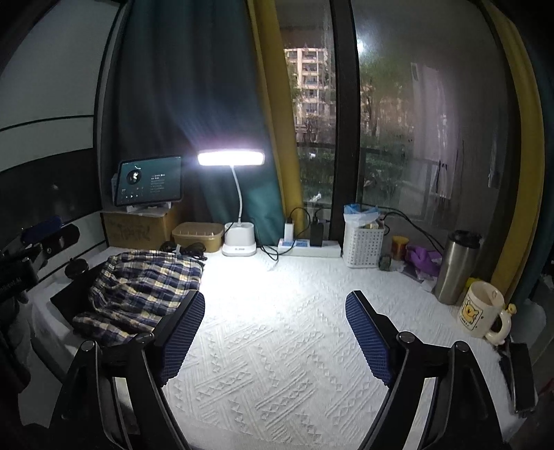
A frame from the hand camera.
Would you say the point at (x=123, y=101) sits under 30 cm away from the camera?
no

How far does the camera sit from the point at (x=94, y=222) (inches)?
That's 20.8 in.

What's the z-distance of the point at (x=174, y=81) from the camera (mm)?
It's about 445 mm away.

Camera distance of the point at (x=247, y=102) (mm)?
Around 417 mm.

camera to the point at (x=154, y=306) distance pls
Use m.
That's 0.334 m.

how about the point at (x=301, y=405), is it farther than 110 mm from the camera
yes

